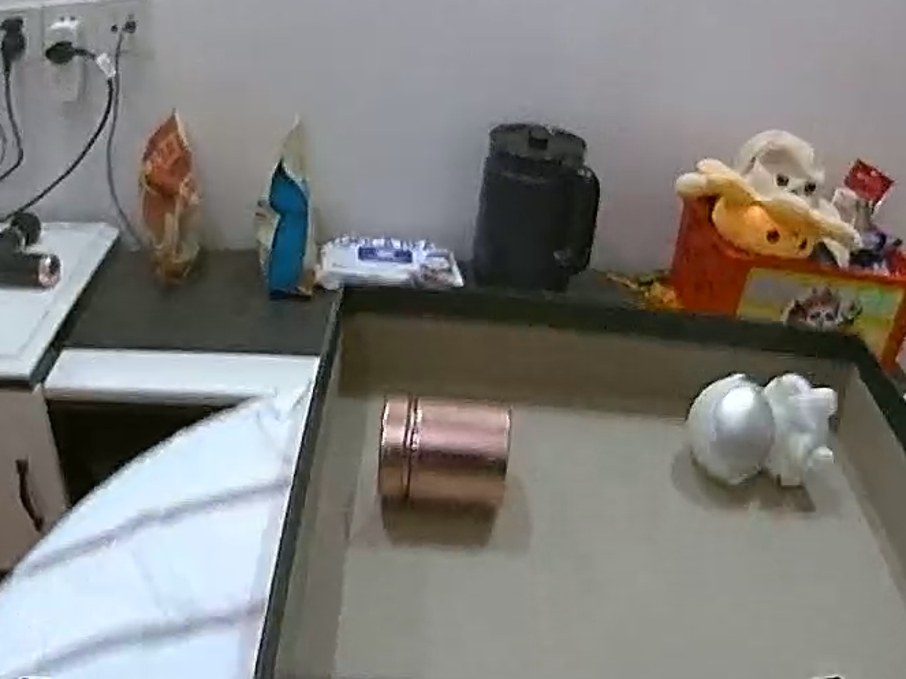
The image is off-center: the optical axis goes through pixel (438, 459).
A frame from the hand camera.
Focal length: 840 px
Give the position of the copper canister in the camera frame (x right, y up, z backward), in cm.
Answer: 0.9, -0.4, -35.3
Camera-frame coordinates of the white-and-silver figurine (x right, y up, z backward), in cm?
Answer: 15.6, 0.7, -37.0
